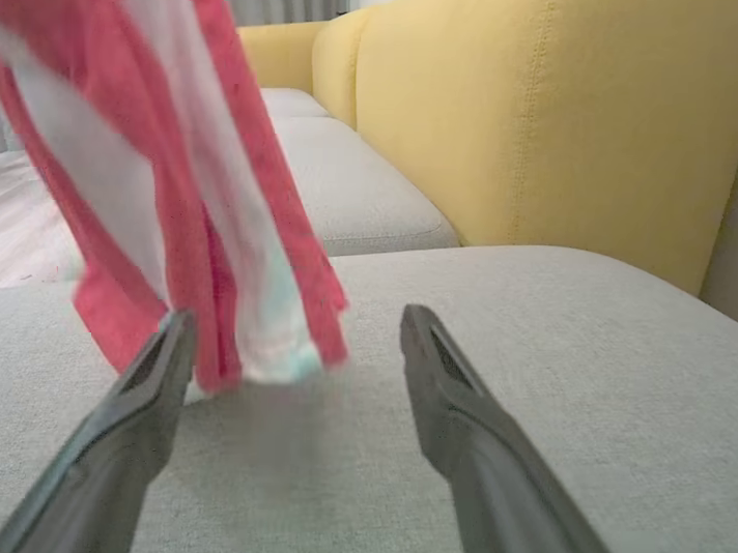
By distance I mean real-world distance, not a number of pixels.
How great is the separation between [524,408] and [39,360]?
30.8 centimetres

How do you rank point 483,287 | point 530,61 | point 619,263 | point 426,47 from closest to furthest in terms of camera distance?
point 483,287
point 619,263
point 530,61
point 426,47

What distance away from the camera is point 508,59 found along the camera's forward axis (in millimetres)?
642

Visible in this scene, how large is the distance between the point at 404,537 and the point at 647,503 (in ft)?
0.371

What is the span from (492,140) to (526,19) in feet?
0.461

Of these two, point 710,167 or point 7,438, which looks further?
point 710,167

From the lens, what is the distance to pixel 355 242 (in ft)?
2.225

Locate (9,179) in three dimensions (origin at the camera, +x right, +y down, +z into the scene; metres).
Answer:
(-1.931, -0.529, 2.493)

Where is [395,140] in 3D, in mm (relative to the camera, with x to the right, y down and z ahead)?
(54, -293, 1121)

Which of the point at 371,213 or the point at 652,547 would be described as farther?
the point at 371,213

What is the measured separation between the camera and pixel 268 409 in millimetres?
284

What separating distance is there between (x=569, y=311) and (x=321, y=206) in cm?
40.0

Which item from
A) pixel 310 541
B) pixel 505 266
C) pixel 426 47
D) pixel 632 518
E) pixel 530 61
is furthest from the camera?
pixel 426 47

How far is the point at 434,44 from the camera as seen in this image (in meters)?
0.875

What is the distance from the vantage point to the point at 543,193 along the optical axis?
2.172 feet

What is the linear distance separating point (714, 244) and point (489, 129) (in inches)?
13.75

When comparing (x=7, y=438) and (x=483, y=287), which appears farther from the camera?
(x=483, y=287)

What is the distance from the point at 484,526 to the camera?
70 mm

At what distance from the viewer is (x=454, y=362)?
0.093 metres

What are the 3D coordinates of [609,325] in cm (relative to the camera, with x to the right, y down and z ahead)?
(17.0, 3.5, 39.3)

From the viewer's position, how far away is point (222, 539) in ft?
0.699

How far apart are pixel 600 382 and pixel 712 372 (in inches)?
3.11

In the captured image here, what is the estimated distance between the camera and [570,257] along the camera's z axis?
1.774 feet
